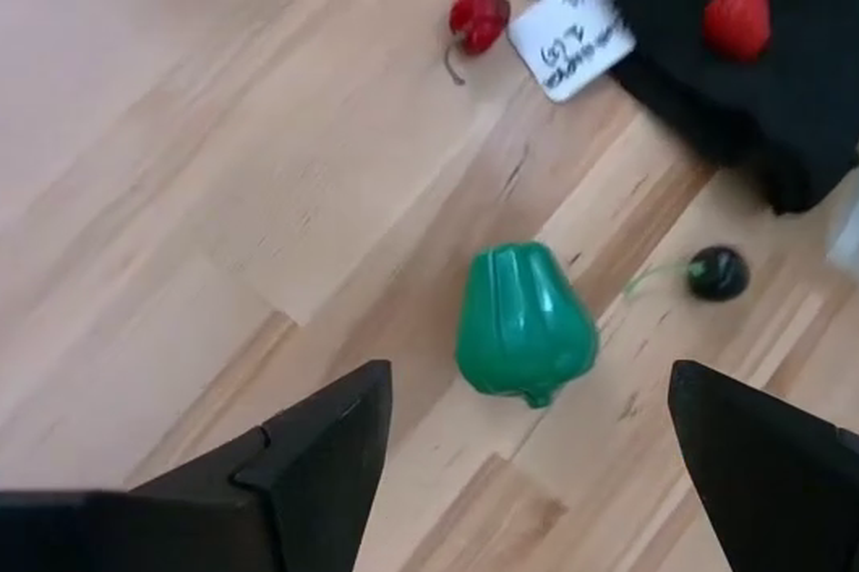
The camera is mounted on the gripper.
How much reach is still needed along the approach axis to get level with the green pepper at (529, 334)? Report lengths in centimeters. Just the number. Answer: 6.1
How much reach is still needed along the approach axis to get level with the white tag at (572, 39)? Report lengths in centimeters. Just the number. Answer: 13.1
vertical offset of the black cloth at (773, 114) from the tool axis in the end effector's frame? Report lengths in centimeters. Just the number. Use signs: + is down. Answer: -5.3
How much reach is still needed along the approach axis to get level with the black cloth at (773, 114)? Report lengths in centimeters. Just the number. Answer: 13.1
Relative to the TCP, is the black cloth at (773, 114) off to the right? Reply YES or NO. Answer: YES
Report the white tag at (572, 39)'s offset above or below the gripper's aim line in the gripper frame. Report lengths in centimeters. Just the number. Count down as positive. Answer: -8.0
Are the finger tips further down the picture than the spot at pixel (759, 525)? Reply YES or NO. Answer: NO
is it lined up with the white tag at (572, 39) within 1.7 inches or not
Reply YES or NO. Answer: NO
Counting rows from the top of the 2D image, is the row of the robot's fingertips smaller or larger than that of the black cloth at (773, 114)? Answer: larger
